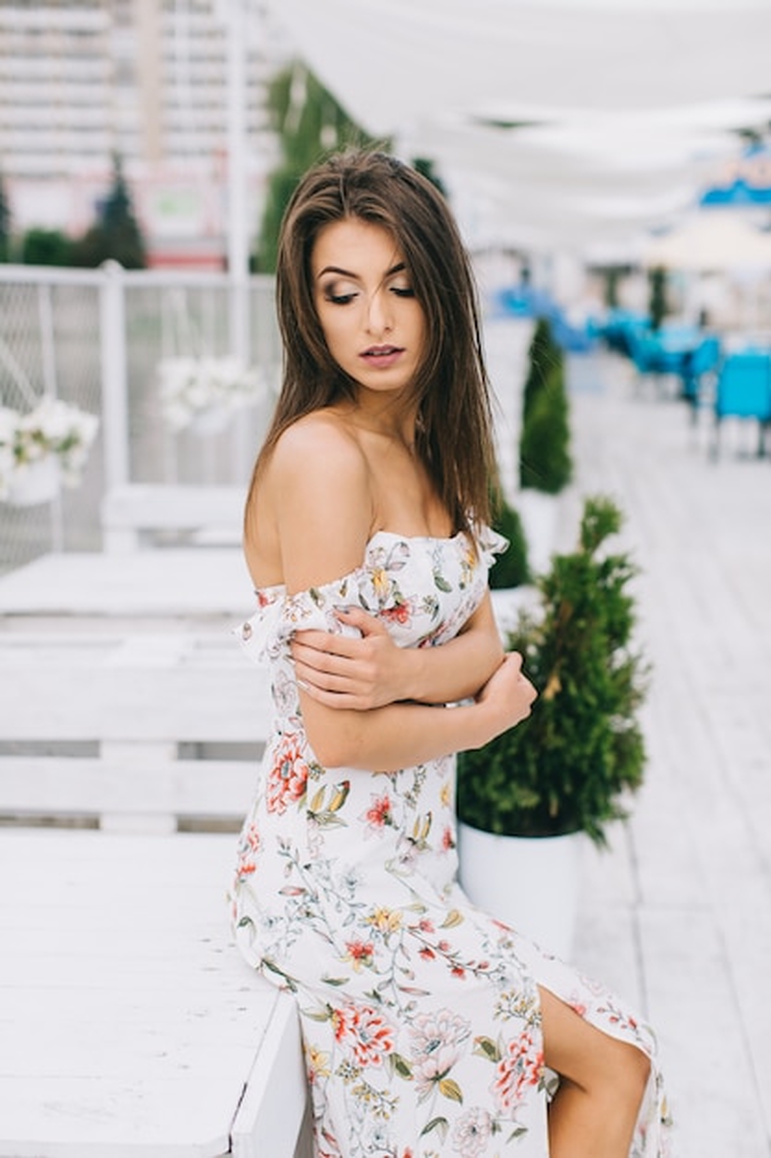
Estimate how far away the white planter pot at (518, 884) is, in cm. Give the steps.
Opposite edges: (569, 835), (568, 961)
Actual size ≈ 24.2 cm
Size in pixels = √((569 - 568)² + (961 - 835)²) = 126 px
Focal length ≈ 1250 px
Depth = focal length × actual size / size in pixels = 1250 × 24.2 / 126 = 240.1 cm
